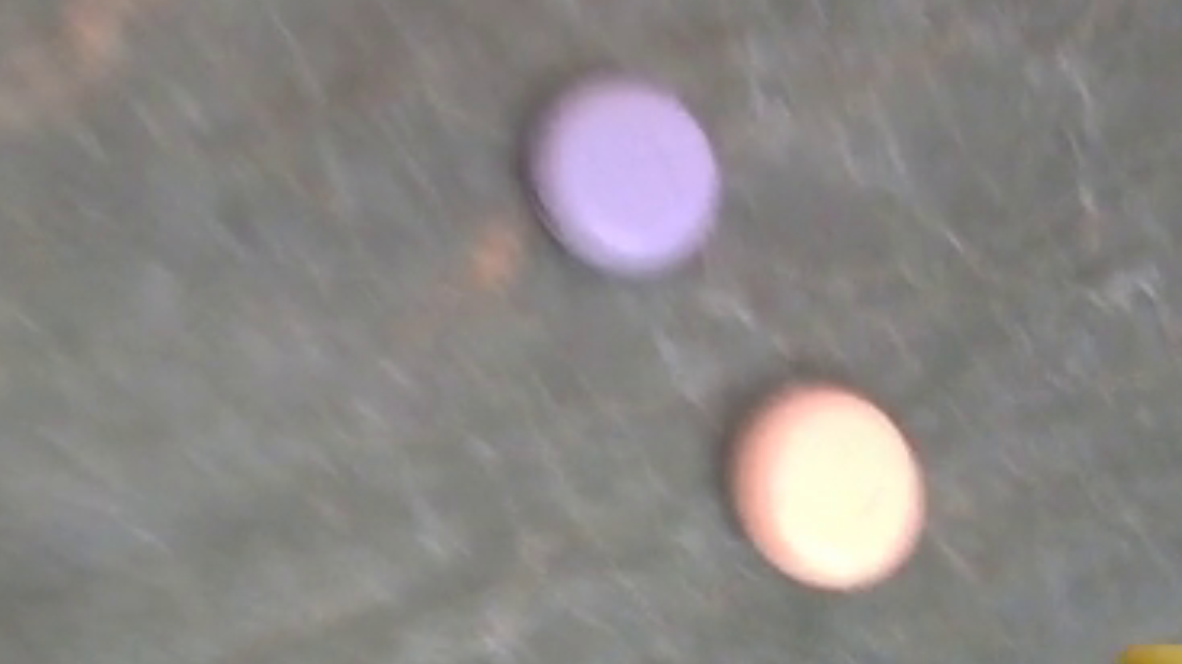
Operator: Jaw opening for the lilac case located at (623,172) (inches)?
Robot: 2.0 inches, roughly.
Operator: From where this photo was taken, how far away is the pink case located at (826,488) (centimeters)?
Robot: It's roughly 31.4 centimeters from the lens.
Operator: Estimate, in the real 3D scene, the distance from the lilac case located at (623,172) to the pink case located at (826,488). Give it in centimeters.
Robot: About 9.3 centimeters apart.
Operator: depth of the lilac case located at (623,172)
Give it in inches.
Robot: Depth: 12.4 inches.
